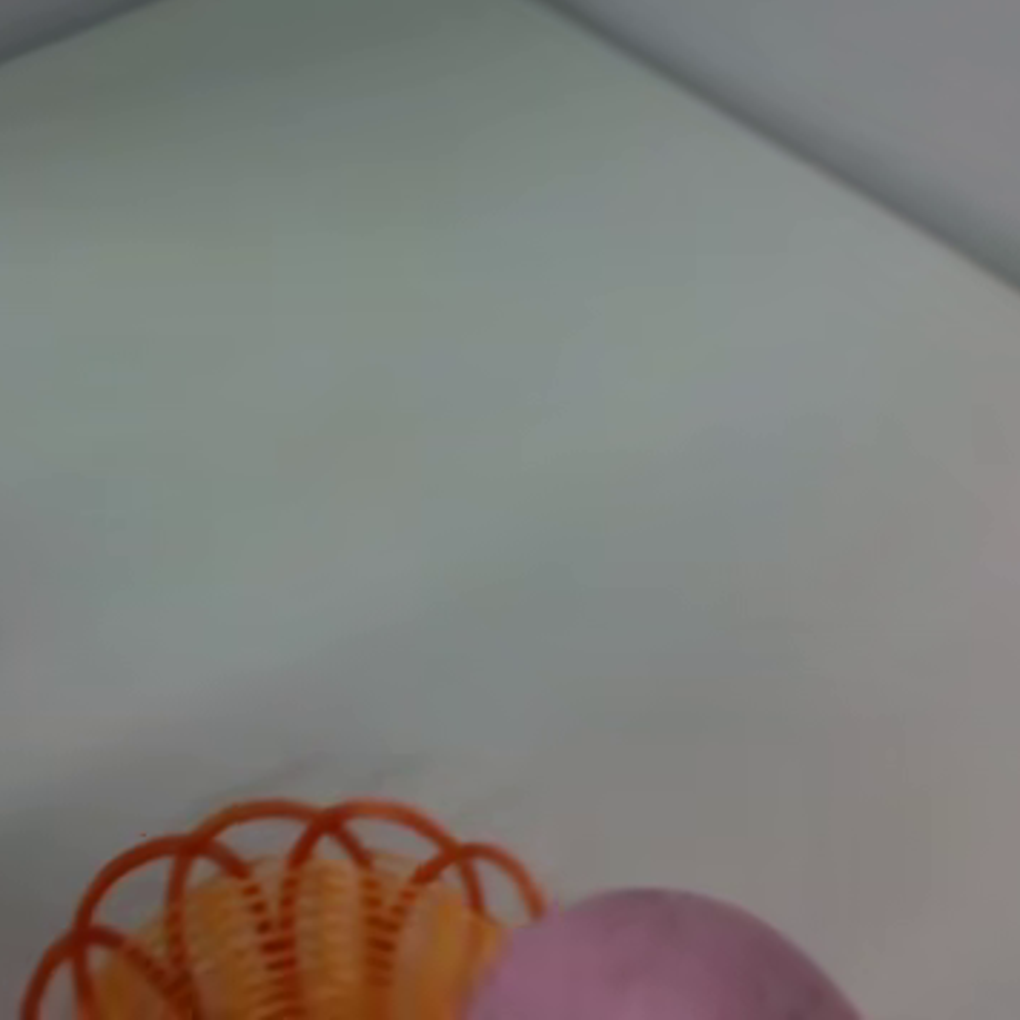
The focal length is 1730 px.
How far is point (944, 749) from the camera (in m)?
0.403
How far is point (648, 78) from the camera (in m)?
0.649
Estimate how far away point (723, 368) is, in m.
0.518
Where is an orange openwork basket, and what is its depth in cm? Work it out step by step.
Pixel: (330, 926)
Edge pixels: (75, 911), (542, 911)
Apparent span = 542 - 75 = 467 px
Real span ~ 9.5 cm
Depth = focal length * real span / apparent span = 1730 * 9.5 / 467 = 35.2 cm
